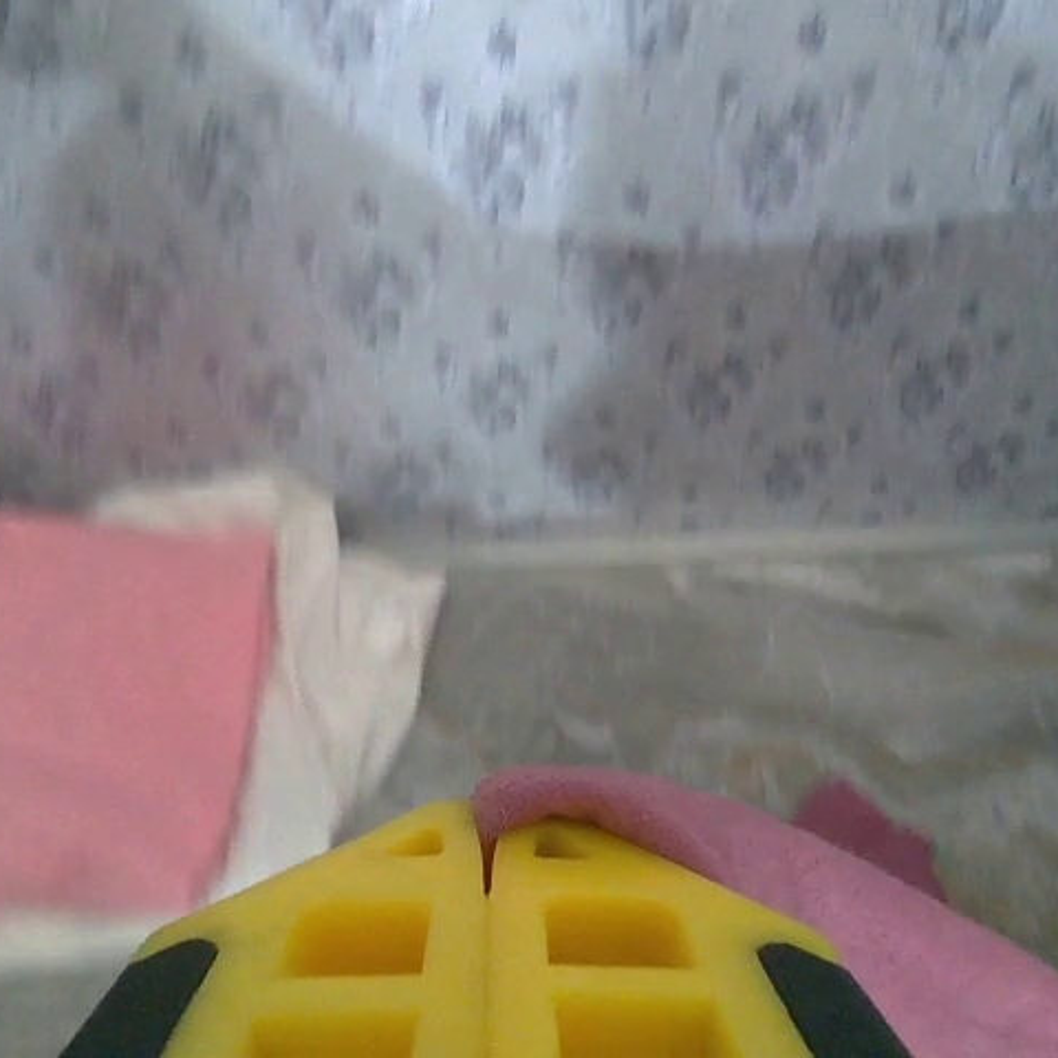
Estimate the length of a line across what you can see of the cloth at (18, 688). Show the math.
Actual span ~ 19.7 cm
Edge pixels: (5, 908), (30, 514)
Span in pixels = sqrt((30 - 5)**2 + (908 - 514)**2) = 395 px
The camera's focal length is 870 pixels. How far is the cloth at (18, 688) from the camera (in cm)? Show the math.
Distance = focal length * actual span / span in pixels = 870 * 19.7 / 395 = 43.4 cm
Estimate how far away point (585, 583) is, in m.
0.50
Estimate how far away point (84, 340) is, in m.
0.42
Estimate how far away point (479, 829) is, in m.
0.08
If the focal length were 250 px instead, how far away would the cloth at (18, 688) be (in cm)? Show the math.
Distance = focal length * actual span / span in pixels = 250 * 19.7 / 395 = 12.5 cm
